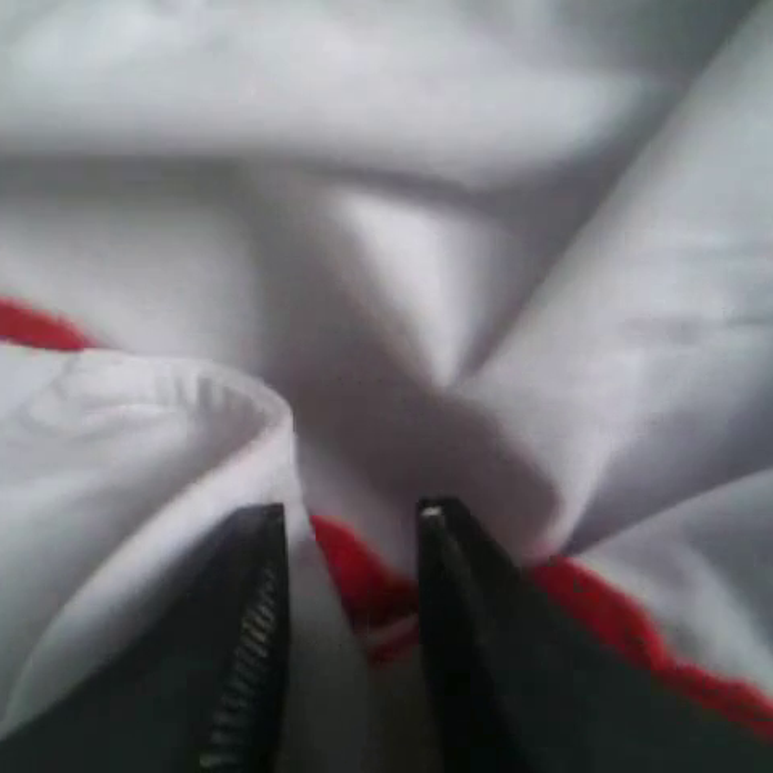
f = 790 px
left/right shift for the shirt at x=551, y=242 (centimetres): 3.5 right
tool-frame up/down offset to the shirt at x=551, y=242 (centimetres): 4.2 up
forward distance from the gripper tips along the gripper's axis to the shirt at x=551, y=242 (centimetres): 3.3
